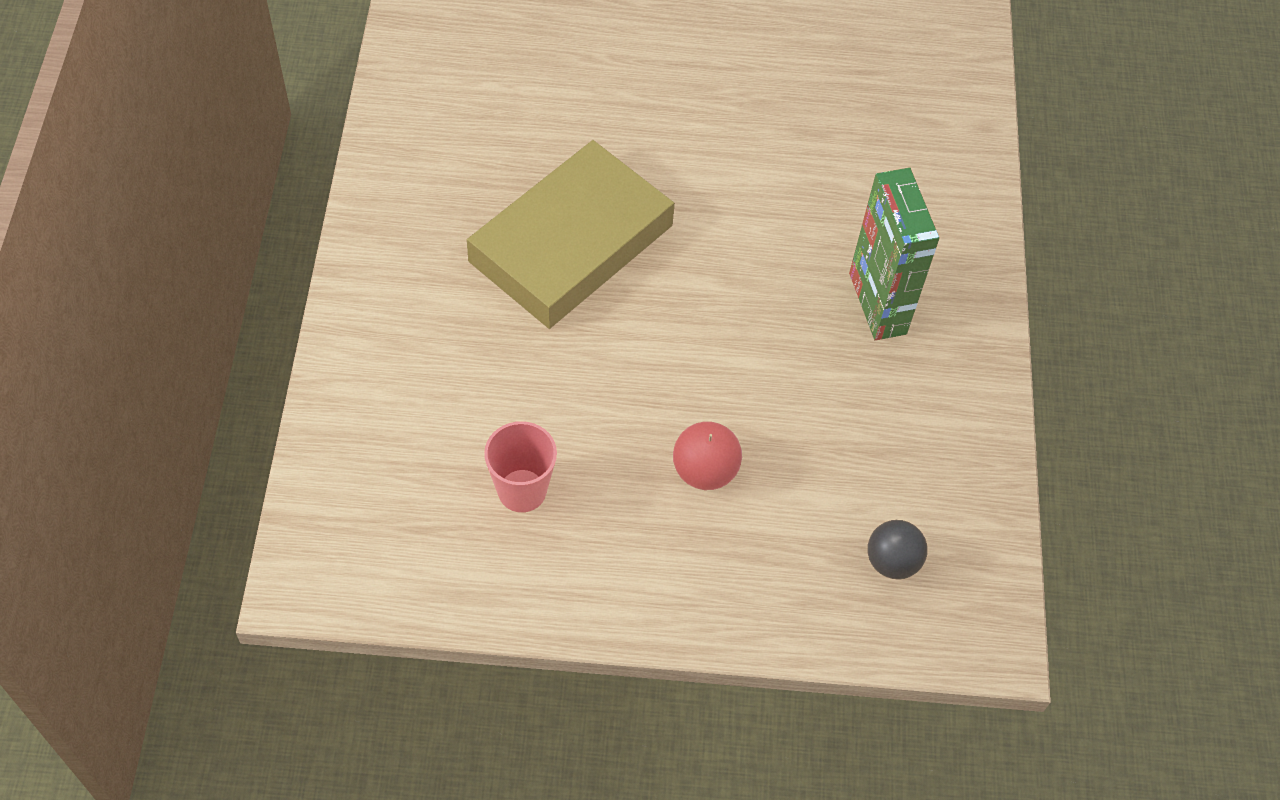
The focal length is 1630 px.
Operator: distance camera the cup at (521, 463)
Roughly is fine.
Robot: 1.6 m
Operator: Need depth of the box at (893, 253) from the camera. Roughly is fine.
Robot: 1.6 m
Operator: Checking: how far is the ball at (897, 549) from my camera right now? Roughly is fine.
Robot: 1.5 m
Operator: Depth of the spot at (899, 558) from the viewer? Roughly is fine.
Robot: 1.5 m
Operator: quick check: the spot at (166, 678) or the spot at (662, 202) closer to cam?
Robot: The spot at (662, 202)
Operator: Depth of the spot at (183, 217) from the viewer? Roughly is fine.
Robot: 2.1 m
